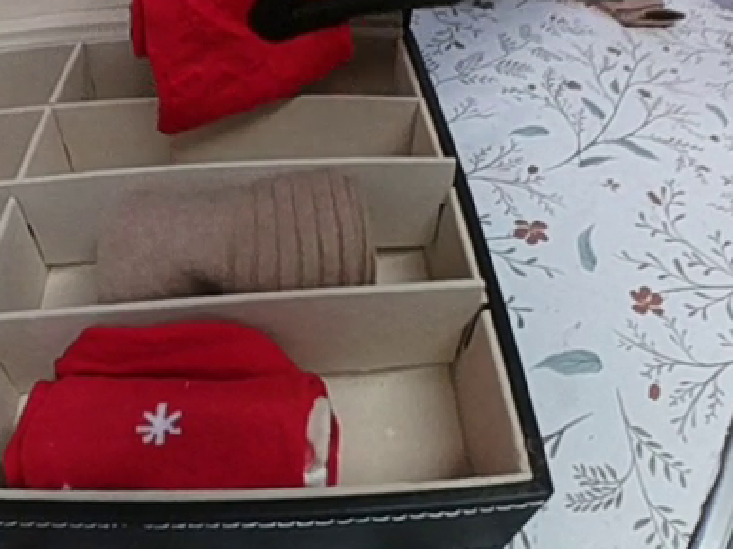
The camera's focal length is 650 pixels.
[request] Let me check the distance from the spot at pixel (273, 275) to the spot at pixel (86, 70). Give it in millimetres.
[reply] About 185 millimetres.
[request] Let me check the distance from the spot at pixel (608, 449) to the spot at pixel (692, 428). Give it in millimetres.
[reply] About 42 millimetres.
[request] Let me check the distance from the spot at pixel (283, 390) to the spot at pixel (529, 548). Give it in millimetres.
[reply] About 99 millimetres.
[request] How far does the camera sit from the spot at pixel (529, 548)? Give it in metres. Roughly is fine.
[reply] 0.20 metres, roughly.
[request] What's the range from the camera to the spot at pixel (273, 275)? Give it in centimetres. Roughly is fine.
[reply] Depth: 19 centimetres.
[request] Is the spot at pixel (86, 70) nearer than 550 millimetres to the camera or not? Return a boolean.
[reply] True
